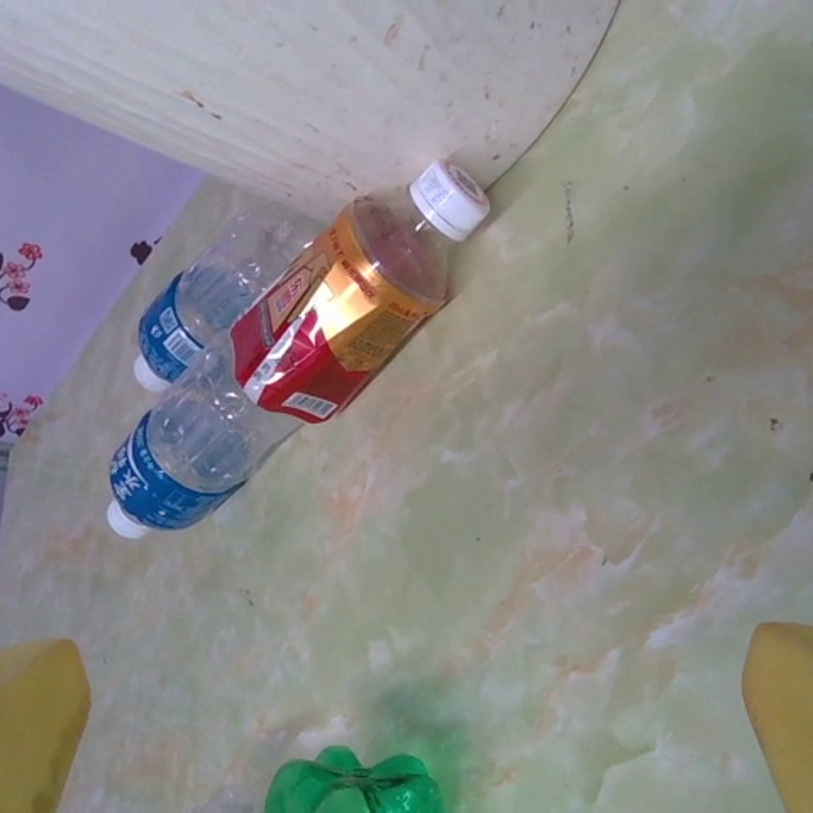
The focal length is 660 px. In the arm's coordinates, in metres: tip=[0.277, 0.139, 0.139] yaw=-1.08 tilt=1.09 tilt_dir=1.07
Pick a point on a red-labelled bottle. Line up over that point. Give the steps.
Red-labelled bottle: pixel (353, 314)
Going straight down, the gripper lands at: (764, 668)
Offset right in the picture ~ -0.108 m
Offset up in the picture ~ 0.137 m
Picture right, in the arm's axes = (cos(yaw), sin(yaw)) = (cos(-1.08), sin(-1.08)) = (0.471, -0.882)
Picture up, in the arm's axes = (-sin(yaw), cos(yaw)) = (0.882, 0.471)
Move = offset right * picture right + offset up * picture up = -0.108 * (0.471, -0.882) + 0.137 * (0.882, 0.471) = (0.070, 0.160) m
Goal = tip + move = (0.277, 0.139) + (0.070, 0.160) = (0.347, 0.299) m
Length of the move = sqrt(0.070**2 + 0.160**2) = 0.175 m
Already lined up (within 0.02 m)? 0.175 >= 0.02, so no
